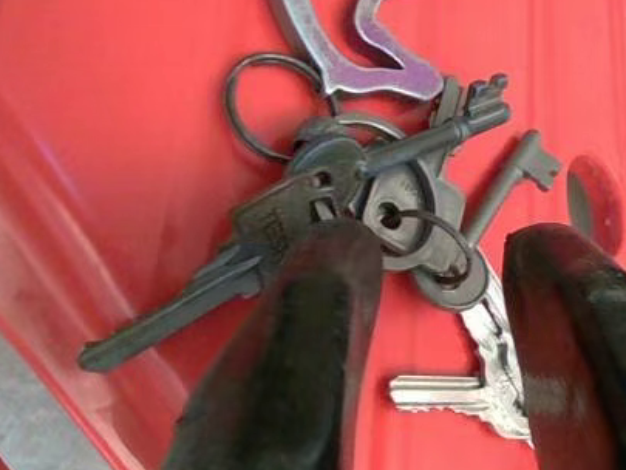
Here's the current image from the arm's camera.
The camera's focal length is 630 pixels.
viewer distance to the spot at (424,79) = 0.140 meters.
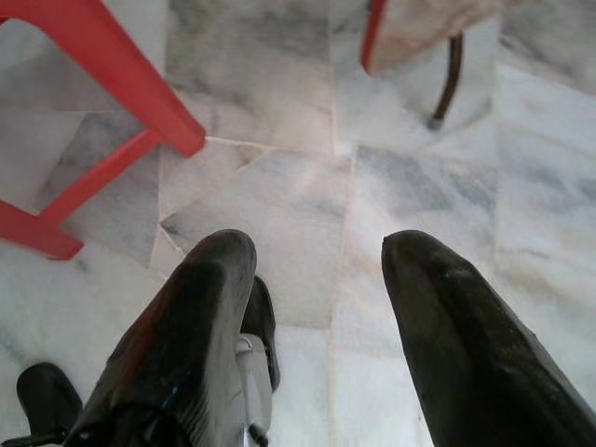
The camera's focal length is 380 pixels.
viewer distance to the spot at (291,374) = 0.658 meters.
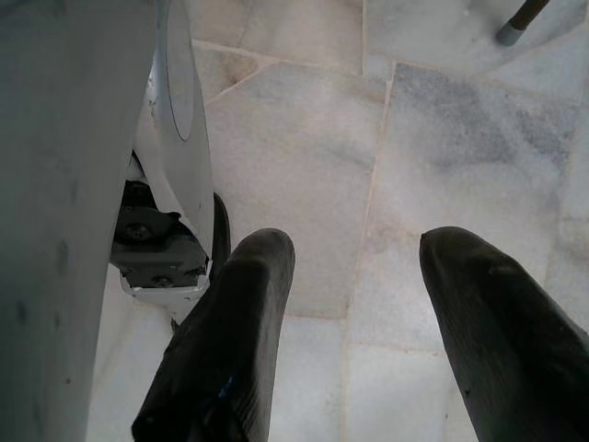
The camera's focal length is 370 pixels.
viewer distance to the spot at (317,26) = 0.497 meters.
